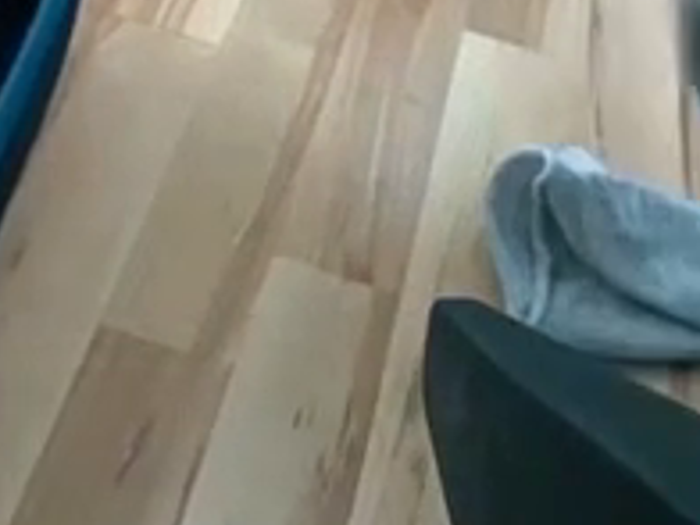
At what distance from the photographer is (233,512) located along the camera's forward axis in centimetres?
33.3

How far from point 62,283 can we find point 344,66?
15.6cm

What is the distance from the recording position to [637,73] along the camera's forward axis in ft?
1.642

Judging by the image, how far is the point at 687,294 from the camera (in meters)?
0.411

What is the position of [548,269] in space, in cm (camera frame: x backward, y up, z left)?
(-40.3, -0.1, -6.2)

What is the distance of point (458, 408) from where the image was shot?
0.337ft

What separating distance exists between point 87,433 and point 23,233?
2.96 inches

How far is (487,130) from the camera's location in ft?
1.499

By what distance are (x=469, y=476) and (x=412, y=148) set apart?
1.135ft

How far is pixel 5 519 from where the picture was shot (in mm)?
311

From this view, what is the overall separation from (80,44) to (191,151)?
0.216 ft

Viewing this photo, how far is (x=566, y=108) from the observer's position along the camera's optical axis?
0.475 meters

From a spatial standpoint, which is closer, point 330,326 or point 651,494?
point 651,494

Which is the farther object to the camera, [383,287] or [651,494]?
[383,287]

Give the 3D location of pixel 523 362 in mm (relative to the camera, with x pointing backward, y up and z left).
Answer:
(-94, -7, -13)

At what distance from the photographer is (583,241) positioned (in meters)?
0.401

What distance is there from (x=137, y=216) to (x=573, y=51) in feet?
0.684

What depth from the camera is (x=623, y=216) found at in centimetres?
40.9

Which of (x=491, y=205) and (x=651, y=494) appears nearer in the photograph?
(x=651, y=494)

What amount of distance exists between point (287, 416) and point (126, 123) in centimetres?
12.6

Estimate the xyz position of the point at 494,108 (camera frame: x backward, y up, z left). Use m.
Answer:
(-0.465, 0.060, -0.053)
